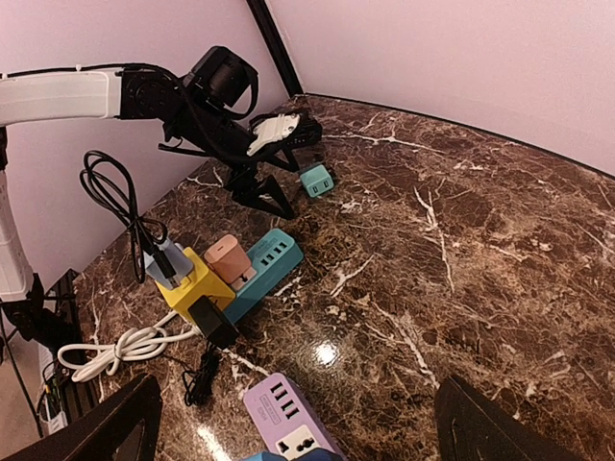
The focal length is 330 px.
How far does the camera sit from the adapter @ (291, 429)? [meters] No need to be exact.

about 0.25 meters

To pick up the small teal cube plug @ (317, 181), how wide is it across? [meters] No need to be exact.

about 0.04 meters

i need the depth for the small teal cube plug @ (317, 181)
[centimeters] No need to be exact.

about 48 centimeters

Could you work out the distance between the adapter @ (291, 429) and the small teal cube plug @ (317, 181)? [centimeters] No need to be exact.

about 34 centimeters

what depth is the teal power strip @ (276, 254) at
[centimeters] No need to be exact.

about 40 centimeters

